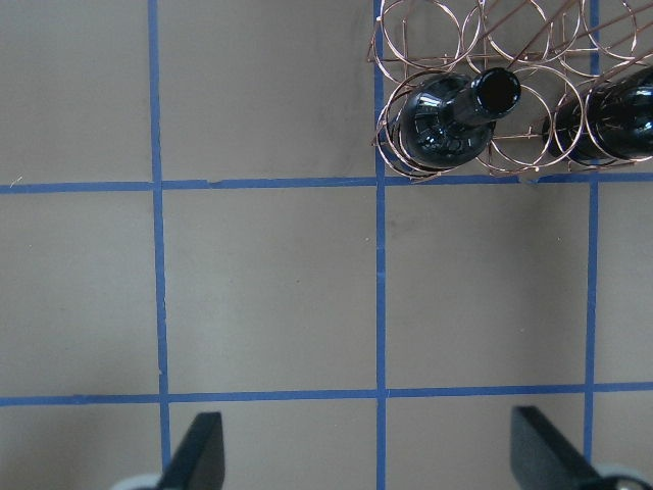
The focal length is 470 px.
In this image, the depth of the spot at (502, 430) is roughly 0.543 meters.
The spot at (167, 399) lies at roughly 0.534 meters from the camera.
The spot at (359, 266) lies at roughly 0.528 meters from the camera.
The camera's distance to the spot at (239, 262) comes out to 0.525 meters.
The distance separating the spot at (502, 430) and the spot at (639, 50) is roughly 0.454 meters.
